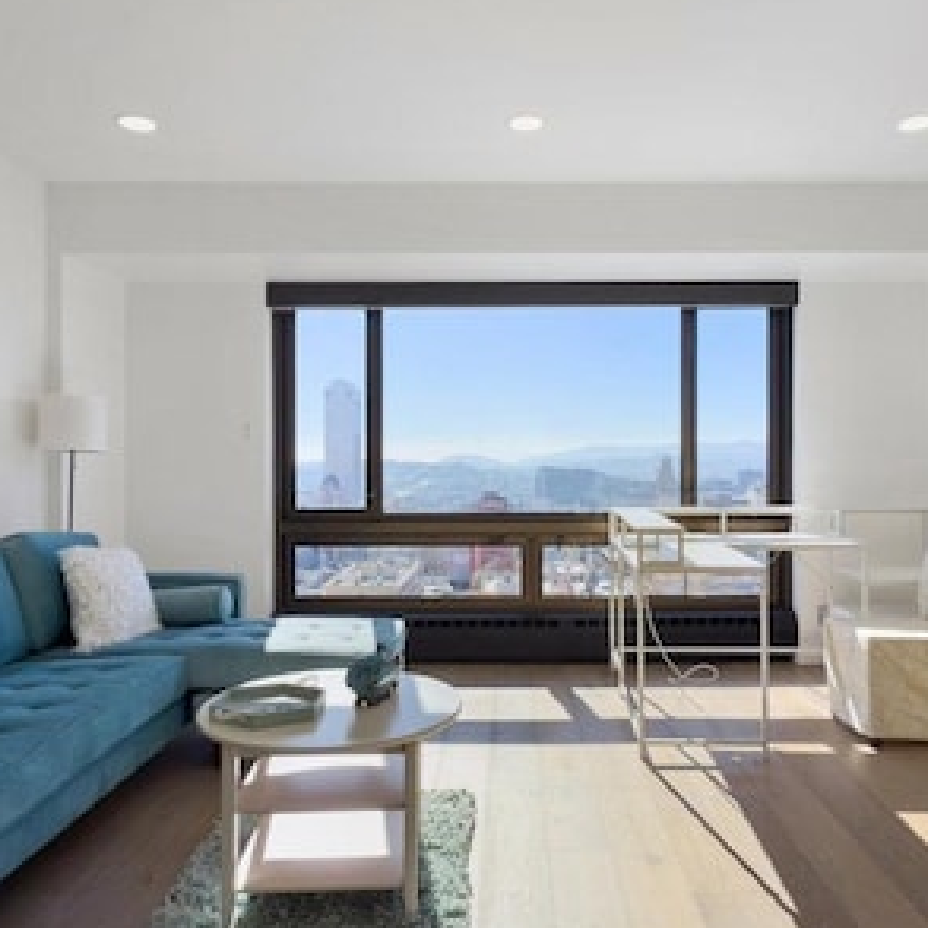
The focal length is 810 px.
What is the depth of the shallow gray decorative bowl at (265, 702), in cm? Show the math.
Endpoints: (206, 711), (324, 699)
True size ≈ 31.7 cm
Size in the image = √((324 - 206)² + (711 - 699)²) = 119 px
Distance from the camera = focal length × true size / size in the image = 810 × 31.7 / 119 = 215.8 cm
